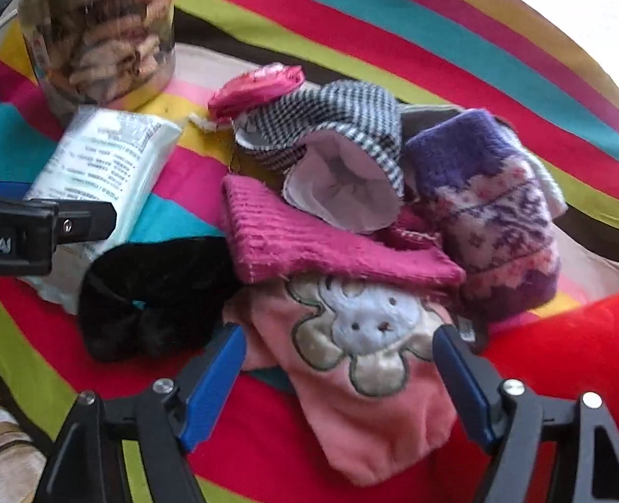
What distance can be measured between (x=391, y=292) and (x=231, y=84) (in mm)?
181

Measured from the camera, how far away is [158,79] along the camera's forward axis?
0.668 feet

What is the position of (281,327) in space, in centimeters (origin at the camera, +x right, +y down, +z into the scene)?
(-1.2, 3.2, 12.2)

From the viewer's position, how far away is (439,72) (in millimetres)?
292

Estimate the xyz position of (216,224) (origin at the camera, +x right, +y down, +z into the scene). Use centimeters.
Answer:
(-5.5, -1.6, 17.0)

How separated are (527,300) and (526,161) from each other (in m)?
0.08

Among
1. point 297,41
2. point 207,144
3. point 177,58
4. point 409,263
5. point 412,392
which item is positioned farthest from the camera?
point 297,41

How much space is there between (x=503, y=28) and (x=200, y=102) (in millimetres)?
387

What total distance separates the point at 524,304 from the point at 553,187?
0.08 m

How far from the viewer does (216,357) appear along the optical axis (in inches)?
3.46

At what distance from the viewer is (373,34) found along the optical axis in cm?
29.6

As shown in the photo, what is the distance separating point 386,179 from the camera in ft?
0.44

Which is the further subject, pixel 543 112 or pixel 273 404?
pixel 543 112

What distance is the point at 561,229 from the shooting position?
23.0 centimetres

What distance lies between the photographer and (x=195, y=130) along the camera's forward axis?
0.20 meters

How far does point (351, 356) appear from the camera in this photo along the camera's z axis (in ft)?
0.37

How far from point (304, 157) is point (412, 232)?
7.0 cm

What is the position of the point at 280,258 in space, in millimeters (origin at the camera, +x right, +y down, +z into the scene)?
(-11, 3, 115)

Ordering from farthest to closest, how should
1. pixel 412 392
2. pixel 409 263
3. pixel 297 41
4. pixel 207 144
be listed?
pixel 297 41
pixel 207 144
pixel 409 263
pixel 412 392

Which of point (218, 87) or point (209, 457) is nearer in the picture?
point (209, 457)

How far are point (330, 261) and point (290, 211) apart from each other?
0.114ft

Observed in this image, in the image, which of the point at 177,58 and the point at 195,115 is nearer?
the point at 195,115

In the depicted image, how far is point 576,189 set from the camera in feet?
0.80
